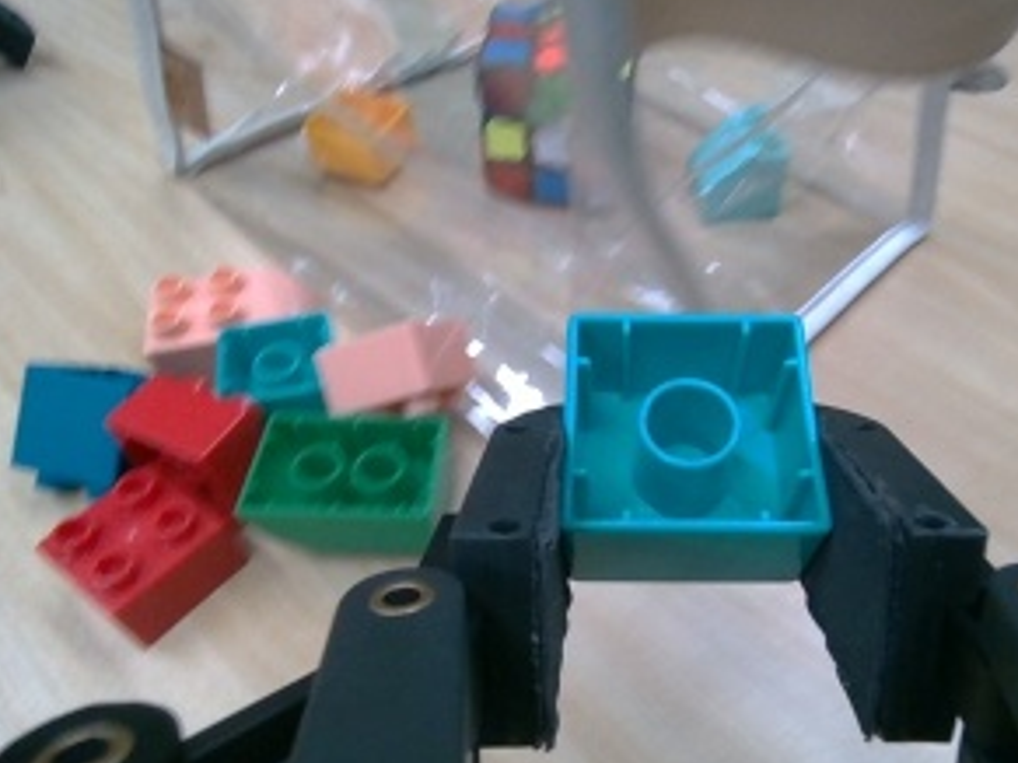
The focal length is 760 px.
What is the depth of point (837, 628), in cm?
8.6
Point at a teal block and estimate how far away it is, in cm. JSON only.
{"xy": [690, 477], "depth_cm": 9.1}
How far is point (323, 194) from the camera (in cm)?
30.7
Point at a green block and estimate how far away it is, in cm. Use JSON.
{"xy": [348, 481], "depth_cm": 20.0}
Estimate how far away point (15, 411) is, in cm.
23.1
